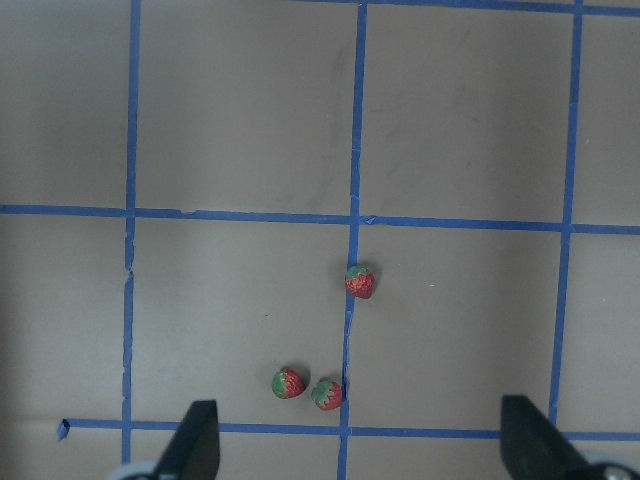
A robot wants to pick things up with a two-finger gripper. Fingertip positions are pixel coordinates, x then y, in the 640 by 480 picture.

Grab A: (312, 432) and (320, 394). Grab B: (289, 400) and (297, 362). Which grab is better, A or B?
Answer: B

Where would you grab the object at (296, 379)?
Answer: [[287, 358], [290, 401]]

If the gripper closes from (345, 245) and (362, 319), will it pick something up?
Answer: Yes

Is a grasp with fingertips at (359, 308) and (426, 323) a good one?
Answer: No

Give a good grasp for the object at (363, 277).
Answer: [[339, 294], [378, 266]]

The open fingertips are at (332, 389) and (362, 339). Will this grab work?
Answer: No

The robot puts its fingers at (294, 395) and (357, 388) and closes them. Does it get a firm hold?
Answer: No

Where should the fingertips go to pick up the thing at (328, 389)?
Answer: [[323, 367], [329, 416]]

